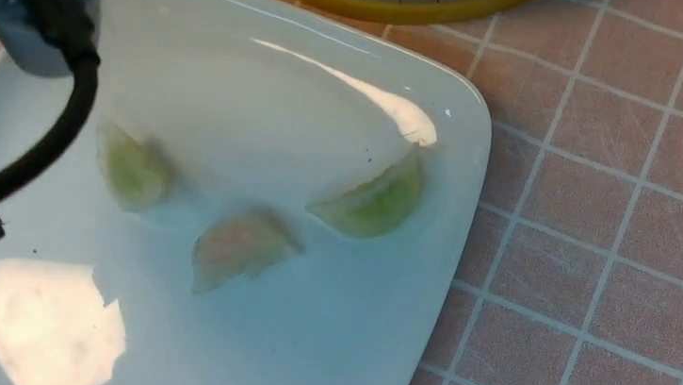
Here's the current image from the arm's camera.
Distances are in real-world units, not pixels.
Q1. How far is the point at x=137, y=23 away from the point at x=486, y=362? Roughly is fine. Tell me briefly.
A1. They're about 0.24m apart.

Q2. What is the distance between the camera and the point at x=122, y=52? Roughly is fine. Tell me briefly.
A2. 0.44m or so.

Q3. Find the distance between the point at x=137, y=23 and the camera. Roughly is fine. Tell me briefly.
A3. It's roughly 0.44m from the lens.

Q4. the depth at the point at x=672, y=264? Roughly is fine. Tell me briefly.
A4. Around 0.37m.

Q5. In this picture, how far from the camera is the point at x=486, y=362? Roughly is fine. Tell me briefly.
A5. Looks like 0.37m.

